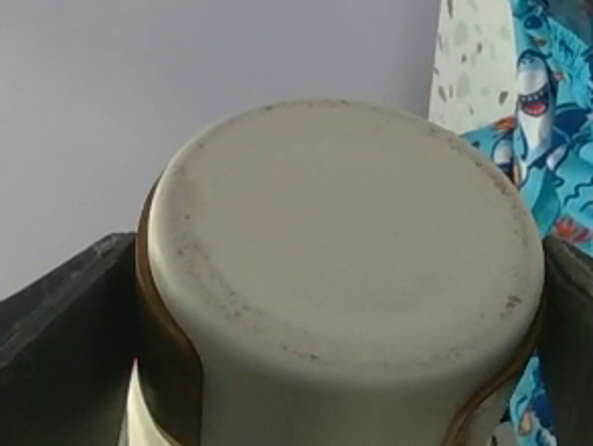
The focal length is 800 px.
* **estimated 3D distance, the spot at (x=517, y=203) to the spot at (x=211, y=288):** 5.0 cm.
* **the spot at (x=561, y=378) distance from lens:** 11.2 cm.
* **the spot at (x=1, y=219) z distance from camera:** 75.4 cm.
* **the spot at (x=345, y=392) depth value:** 10.5 cm.
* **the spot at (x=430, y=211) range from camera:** 12.1 cm.
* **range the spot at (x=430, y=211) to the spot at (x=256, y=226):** 2.7 cm.
